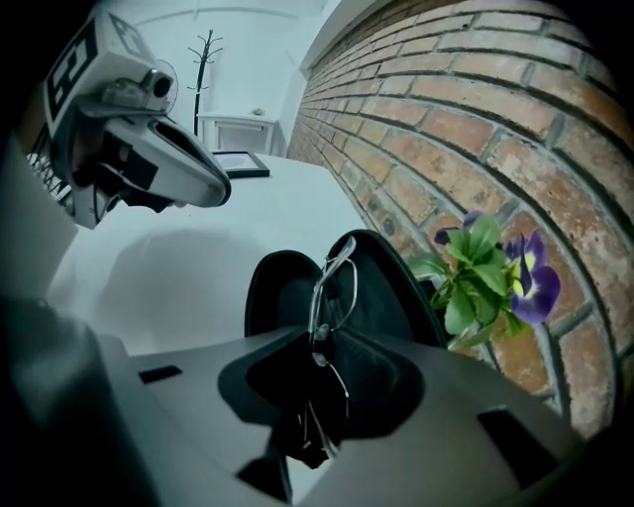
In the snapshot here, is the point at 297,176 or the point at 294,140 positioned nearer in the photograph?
the point at 297,176

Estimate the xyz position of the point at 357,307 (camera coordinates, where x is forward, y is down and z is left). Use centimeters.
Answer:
(12.8, 5.1, -3.3)

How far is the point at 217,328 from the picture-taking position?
10.5 cm

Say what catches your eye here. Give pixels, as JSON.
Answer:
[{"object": "glasses case", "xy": [283, 298]}]

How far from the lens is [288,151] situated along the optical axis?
157.4 cm

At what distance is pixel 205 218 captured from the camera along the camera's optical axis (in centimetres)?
17.5

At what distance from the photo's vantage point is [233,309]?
4.72 inches

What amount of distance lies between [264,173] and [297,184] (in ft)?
0.256

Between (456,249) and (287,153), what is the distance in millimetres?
2065

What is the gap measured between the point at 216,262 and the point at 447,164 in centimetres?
30.0

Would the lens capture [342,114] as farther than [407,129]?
Yes

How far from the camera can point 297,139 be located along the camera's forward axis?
1111mm

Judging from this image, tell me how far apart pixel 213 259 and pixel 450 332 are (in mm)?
212

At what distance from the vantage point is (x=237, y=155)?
0.318m

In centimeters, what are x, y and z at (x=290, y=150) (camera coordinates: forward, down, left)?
(144.6, -112.4, 32.8)

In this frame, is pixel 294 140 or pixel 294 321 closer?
pixel 294 321

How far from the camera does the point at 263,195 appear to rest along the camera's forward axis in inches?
9.78

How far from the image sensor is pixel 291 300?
5.32 inches
